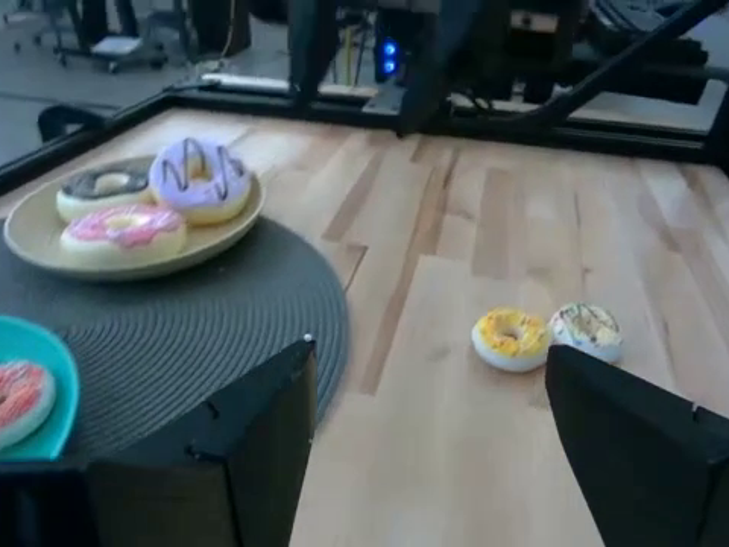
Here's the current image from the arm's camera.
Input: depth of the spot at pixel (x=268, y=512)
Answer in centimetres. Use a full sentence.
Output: From the viewpoint of this photo, the spot at pixel (x=268, y=512) is 7.5 cm away.
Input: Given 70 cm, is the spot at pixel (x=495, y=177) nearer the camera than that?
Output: yes
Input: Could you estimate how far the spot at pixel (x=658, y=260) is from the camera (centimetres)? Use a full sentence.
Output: In camera coordinates, the spot at pixel (x=658, y=260) has a depth of 40.1 cm.
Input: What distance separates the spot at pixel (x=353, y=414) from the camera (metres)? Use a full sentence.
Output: Seen from the camera, the spot at pixel (x=353, y=414) lies at a depth of 0.275 m.
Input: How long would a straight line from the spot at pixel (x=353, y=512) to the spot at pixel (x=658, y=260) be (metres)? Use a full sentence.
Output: The actual distance between the spot at pixel (x=353, y=512) and the spot at pixel (x=658, y=260) is close to 0.331 m.
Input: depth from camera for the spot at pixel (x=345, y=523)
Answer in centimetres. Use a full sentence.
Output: The depth of the spot at pixel (x=345, y=523) is 22.5 cm.
